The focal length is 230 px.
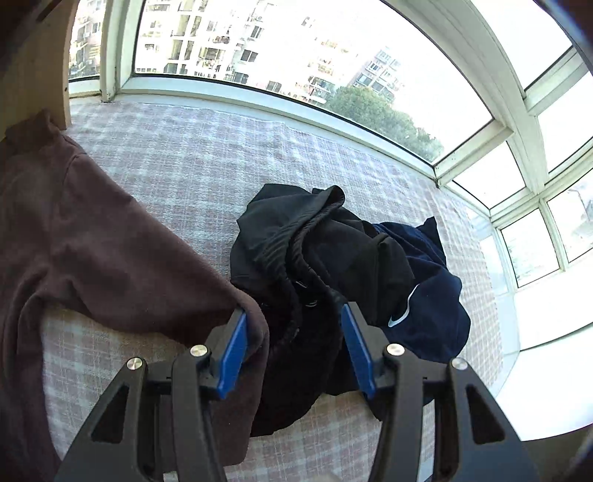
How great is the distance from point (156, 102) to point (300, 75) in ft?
0.972

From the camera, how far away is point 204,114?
335 mm

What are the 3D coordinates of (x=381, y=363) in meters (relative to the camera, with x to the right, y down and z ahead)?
(0.031, 0.042, 0.071)

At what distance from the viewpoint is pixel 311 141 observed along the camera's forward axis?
40.5cm

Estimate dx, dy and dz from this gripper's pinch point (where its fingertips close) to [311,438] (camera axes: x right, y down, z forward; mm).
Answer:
(17, 196, 78)

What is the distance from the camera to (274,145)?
0.364m

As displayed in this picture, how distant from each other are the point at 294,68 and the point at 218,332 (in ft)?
1.593

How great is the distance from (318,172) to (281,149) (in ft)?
0.246

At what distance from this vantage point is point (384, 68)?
373 mm

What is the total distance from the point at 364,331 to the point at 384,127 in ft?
2.077

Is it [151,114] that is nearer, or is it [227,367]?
[227,367]

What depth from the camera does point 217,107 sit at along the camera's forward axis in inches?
13.95

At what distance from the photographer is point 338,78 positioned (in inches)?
15.68

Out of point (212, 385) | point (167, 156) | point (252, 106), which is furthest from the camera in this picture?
point (252, 106)

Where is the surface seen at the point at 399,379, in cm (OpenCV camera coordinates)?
(3.3, 4.3, 6.0)

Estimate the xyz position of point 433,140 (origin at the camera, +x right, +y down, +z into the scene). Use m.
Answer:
(0.453, -0.357, 0.595)

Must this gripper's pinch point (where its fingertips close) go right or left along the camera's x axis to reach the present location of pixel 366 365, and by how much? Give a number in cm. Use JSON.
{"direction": "right", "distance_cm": 2.4}

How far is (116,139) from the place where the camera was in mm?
260

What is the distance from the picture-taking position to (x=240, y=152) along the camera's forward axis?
1.089ft

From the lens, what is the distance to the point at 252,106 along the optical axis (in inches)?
15.14

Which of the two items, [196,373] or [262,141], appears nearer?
[196,373]

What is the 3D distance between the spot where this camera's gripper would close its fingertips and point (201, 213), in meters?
0.200

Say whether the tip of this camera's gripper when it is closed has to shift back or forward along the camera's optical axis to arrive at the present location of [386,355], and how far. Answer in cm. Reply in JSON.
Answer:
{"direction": "back", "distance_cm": 5.7}

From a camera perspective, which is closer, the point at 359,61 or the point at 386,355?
the point at 386,355

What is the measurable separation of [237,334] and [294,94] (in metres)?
0.504

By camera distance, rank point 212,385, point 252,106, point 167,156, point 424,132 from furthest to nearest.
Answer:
point 424,132 → point 252,106 → point 167,156 → point 212,385

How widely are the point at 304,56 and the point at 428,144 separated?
50.4 centimetres
